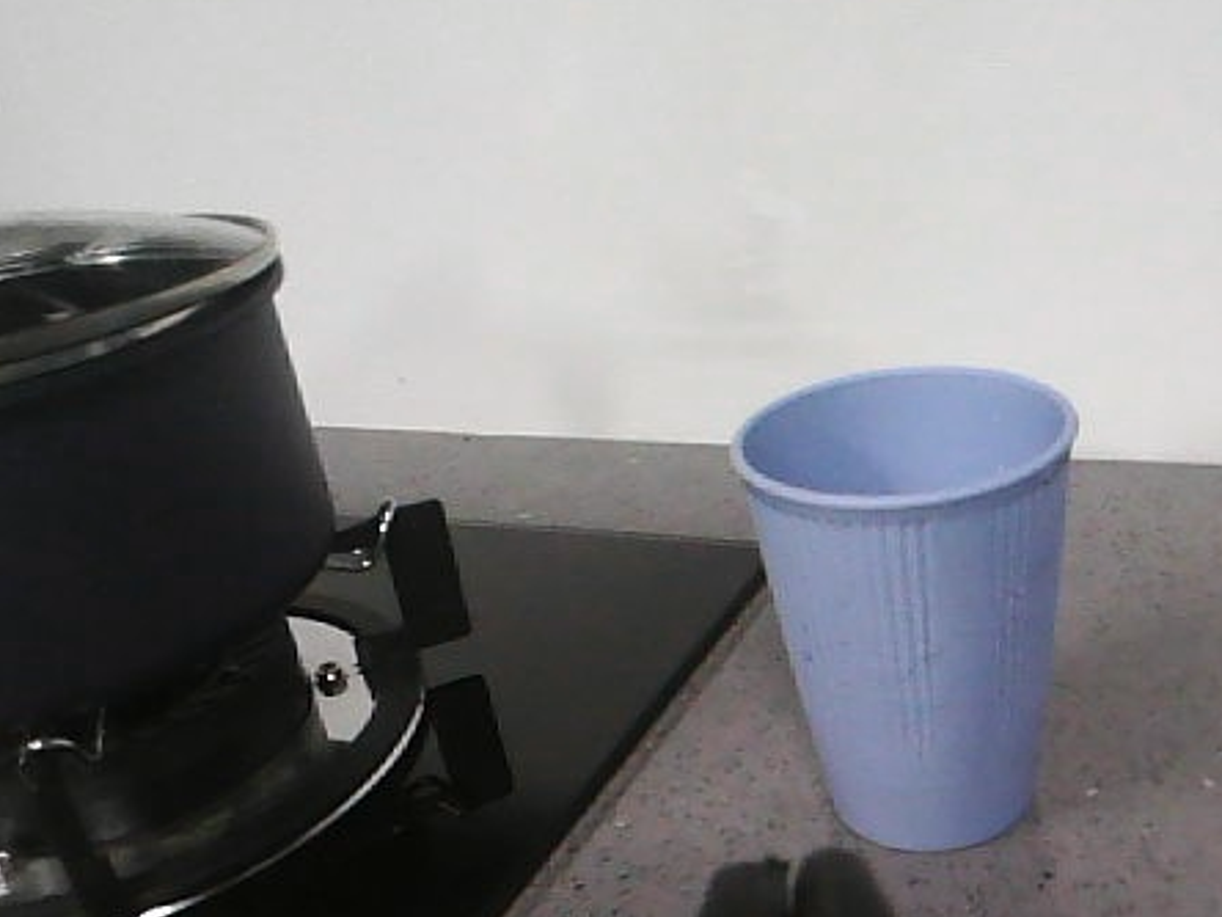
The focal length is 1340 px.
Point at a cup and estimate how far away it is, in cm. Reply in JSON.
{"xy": [915, 607], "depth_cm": 29.5}
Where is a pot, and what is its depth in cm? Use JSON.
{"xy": [89, 497], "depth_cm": 31.2}
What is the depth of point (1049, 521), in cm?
30.1
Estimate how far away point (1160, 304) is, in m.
0.53
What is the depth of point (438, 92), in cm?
58.3
